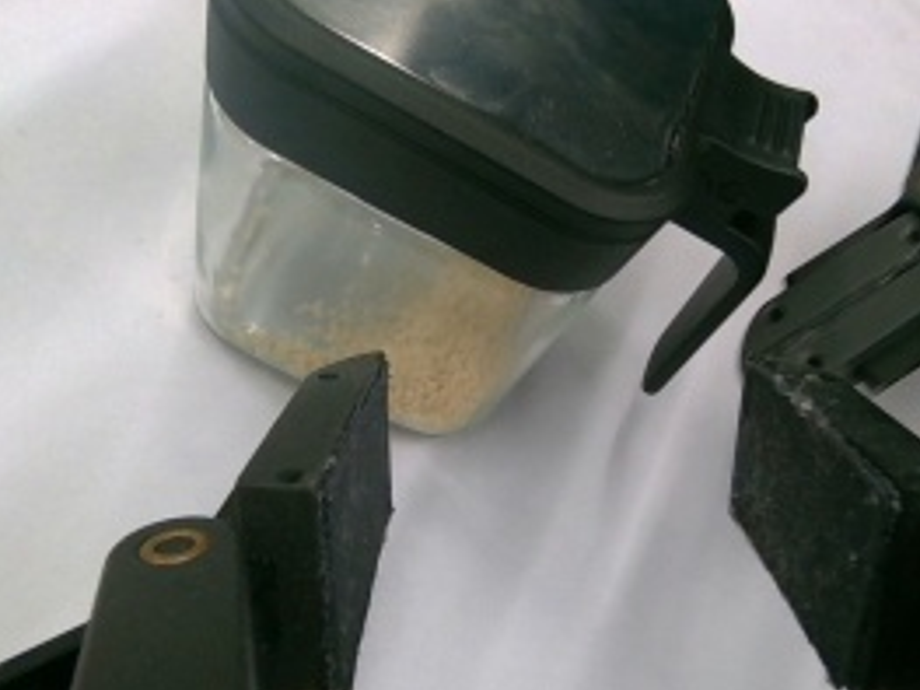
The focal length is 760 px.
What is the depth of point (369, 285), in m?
0.14
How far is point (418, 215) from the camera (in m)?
0.11
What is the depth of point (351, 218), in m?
0.12
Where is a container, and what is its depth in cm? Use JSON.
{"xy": [466, 131], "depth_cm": 9.9}
